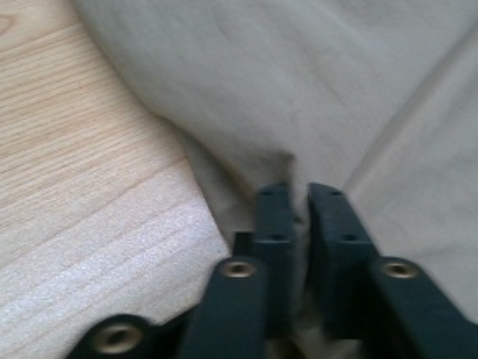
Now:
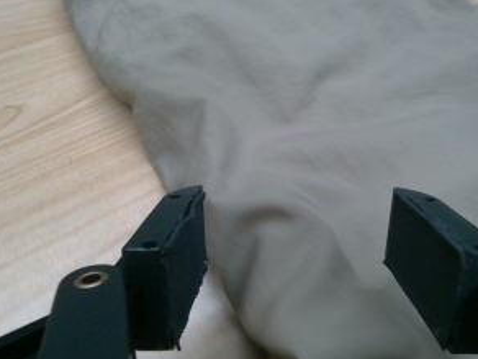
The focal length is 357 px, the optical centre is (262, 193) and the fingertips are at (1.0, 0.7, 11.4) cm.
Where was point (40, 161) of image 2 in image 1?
[42, 83]
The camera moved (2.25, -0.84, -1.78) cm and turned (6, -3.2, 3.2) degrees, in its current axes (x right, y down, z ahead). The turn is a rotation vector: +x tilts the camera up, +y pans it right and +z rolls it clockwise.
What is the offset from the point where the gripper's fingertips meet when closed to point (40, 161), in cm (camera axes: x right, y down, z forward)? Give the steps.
Match in image 1: (42, 83)
Lens distortion: small
Corrected for the turn = (42, 83) rotated by (-6, 3.2, -3.2) degrees = (69, 137)
Shift in x = 69 - 40 = 29 px
Pixels from centre = 69 - 262 = -193 px
Depth = (focal length × move right - pixels from centre × move ahead) / shift = (357 × 2.25 - (-193) × (-1.78)) / 29 = (803.25 - 343.54) / 29 = 459.71 / 29 = 15.9 cm
Right of the camera = (x - centre x) × depth / focal length = (40 - 262) × 15.9 / 357 = -9.9 cm
Down from the camera = (y - centre y) × depth / focal length = (161 - 193) × 15.9 / 357 = -1.4 cm
From the fingertips = (right, down, depth) - fingertips = (-9.9, -1.4, 15.9) - (1.0, 0.7, 11.4) = (-10.9, -2.1, 4.5) cm
Would the fingertips close on that exact spot? no
